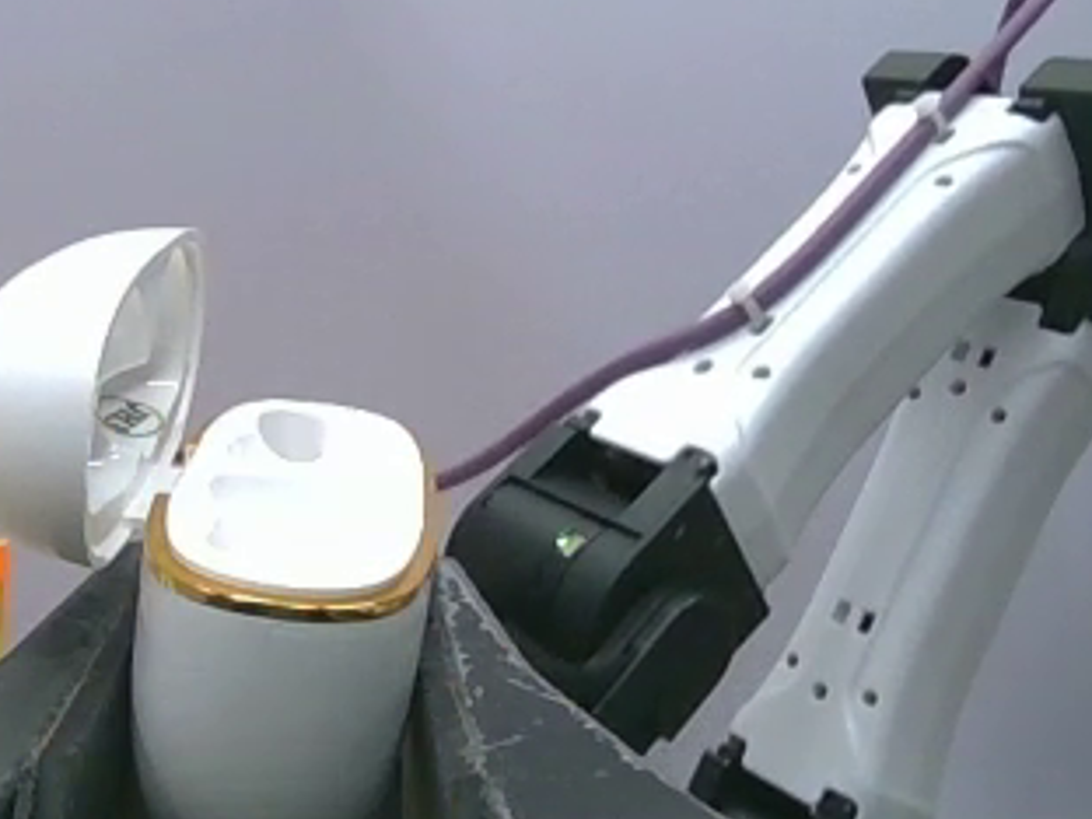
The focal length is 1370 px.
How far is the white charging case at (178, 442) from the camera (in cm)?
12.1
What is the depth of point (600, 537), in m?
0.377
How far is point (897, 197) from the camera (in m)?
0.434
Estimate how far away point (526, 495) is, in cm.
40.4
